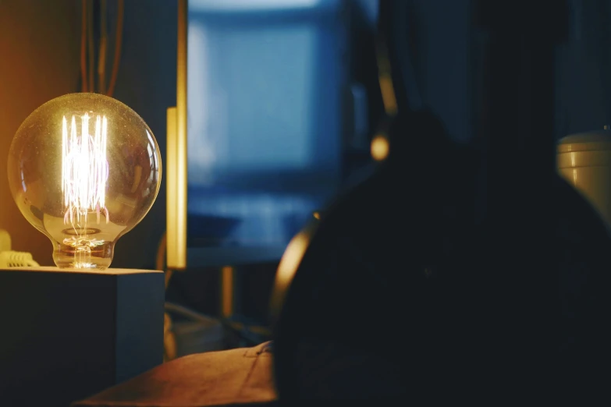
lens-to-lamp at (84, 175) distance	52.4 centimetres.
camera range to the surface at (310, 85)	72.3 centimetres.
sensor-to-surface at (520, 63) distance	33.4 centimetres.
